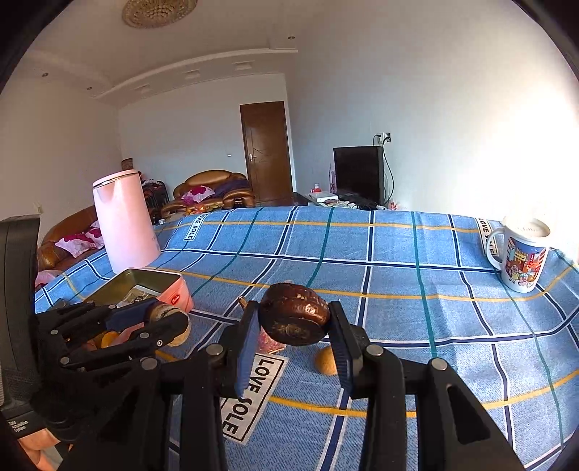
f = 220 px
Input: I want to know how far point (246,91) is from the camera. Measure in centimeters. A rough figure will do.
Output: 350 cm.
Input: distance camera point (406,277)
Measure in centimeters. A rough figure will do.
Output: 29 cm.
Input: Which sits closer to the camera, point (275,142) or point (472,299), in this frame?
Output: Point (472,299).
